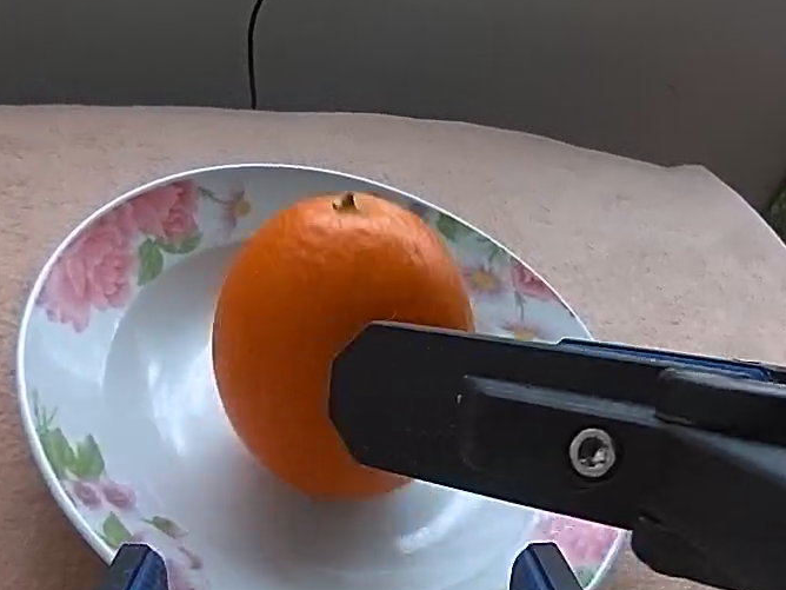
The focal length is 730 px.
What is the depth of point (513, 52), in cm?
51.5
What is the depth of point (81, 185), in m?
0.264
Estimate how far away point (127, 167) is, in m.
0.278
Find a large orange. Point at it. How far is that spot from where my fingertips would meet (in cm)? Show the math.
Where the fingertips would meet: pixel (339, 559), depth ~ 13.1 cm
Large orange: pixel (331, 265), depth ~ 14.3 cm
Forward = object depth - fingertip depth = 14.3 - 13.1 = 1.2 cm
Right of the fingertips ~ -0.2 cm
Down from the fingertips ~ -5.6 cm
Straight-line distance = sqrt(forward**2 + right**2 + down**2) = sqrt(1.2**2 + (-0.2)**2 + (-5.6)**2) = 5.7 cm
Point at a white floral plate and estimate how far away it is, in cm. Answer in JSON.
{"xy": [390, 584], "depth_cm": 17.3}
